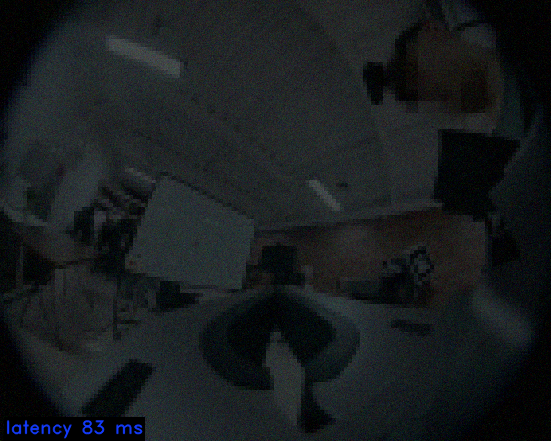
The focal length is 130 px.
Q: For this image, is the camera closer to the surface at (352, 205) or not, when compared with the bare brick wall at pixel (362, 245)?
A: No
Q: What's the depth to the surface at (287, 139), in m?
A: 2.39m
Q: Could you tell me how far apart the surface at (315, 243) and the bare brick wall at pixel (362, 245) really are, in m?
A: 1.58m
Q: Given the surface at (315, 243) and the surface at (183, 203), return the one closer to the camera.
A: The surface at (183, 203)
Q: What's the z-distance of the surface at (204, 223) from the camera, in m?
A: 1.52m
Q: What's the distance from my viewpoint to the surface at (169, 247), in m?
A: 1.16m
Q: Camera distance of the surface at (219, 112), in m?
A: 1.94m
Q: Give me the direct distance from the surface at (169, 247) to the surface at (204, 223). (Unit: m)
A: 0.51m
